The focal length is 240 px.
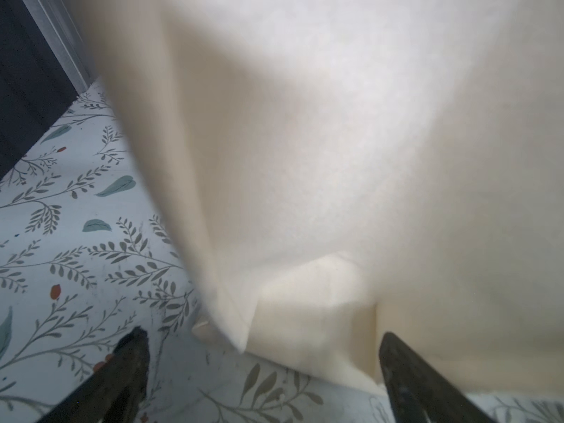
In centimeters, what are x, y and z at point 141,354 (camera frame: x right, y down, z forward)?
(-5.3, 5.0, 8.5)

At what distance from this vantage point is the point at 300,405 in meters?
0.118

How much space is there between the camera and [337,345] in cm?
12.8

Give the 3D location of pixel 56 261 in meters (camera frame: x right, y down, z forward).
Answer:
(-0.157, 0.032, 0.152)

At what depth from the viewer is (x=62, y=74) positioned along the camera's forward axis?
31.6cm

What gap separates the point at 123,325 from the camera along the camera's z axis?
0.132 meters

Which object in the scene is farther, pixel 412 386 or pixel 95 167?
pixel 95 167

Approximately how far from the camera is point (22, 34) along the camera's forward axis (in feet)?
0.850

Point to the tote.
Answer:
(327, 146)

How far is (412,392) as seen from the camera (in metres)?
0.078

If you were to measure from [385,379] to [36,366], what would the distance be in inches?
6.86

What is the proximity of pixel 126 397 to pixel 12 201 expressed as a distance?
8.26 inches

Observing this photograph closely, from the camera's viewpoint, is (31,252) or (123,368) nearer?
(123,368)

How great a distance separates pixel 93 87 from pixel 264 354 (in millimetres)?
360

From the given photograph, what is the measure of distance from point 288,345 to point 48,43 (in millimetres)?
455

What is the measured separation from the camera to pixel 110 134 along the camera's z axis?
9.22 inches

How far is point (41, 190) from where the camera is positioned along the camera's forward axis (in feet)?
0.611

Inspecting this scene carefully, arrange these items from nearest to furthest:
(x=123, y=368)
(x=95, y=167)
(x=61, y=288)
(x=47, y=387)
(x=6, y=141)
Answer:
(x=123, y=368) < (x=47, y=387) < (x=61, y=288) < (x=95, y=167) < (x=6, y=141)
